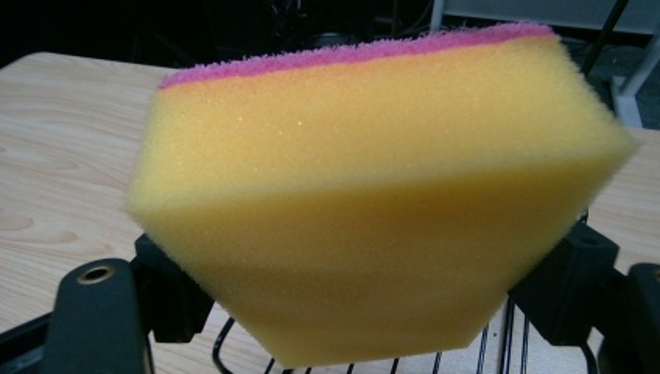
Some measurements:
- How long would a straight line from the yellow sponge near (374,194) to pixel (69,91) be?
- The straight-line distance between the yellow sponge near (374,194) and pixel (69,91) is 51.0 centimeters.
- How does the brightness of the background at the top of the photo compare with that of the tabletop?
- The background is much darker than the tabletop.
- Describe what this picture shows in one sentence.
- A yellow sponge with a pink scrubbing layer is held between two dark gripper fingers, above black wires and a light wood-grain table.
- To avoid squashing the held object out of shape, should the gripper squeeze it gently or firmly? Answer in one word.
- Gently
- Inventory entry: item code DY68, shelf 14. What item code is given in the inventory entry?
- The item code is DY68.
